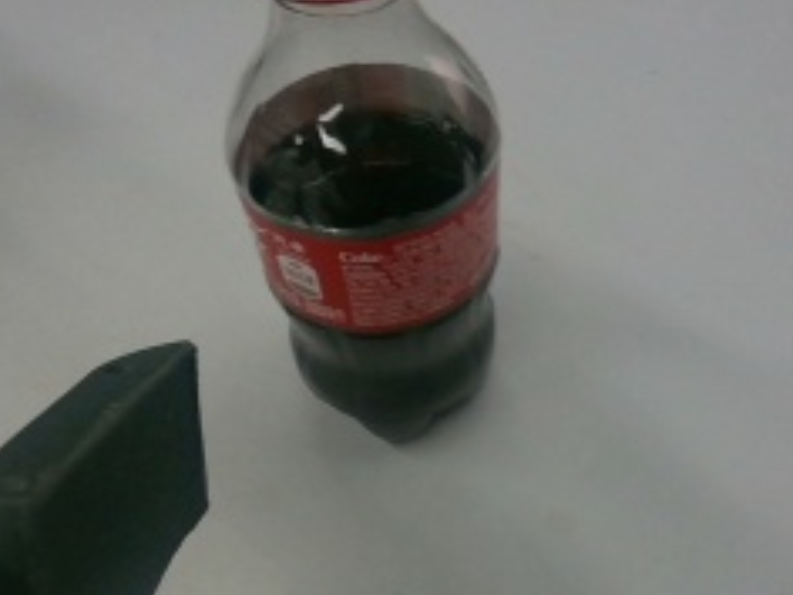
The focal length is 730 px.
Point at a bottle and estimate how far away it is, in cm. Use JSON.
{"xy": [364, 139], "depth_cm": 15.9}
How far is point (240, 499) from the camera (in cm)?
22.6
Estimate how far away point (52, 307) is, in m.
0.275
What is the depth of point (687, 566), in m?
0.206
